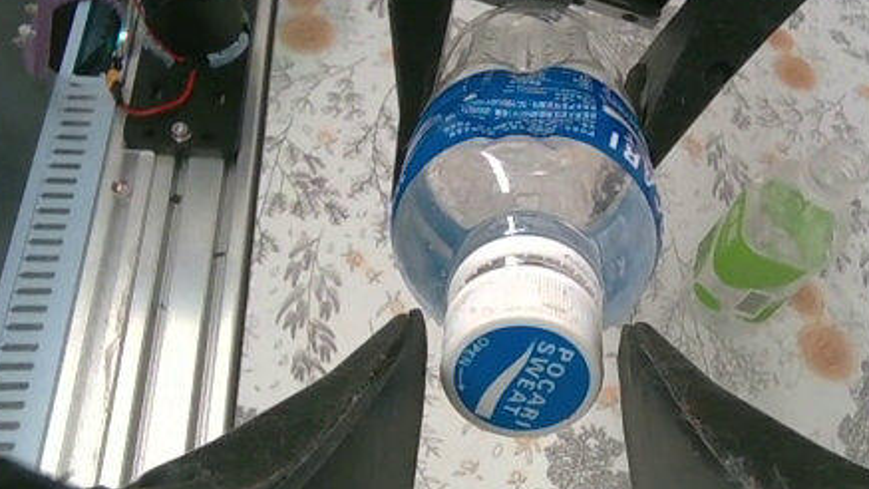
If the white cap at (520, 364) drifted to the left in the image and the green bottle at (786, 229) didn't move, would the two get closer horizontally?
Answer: No.
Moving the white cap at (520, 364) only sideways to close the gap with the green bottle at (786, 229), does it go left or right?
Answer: Right.
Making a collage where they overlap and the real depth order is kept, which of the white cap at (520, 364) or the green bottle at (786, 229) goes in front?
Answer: The white cap.
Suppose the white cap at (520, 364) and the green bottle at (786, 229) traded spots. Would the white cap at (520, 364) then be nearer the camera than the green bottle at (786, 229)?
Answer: No.
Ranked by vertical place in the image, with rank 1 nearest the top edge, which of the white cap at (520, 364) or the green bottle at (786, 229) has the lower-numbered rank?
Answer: The green bottle.
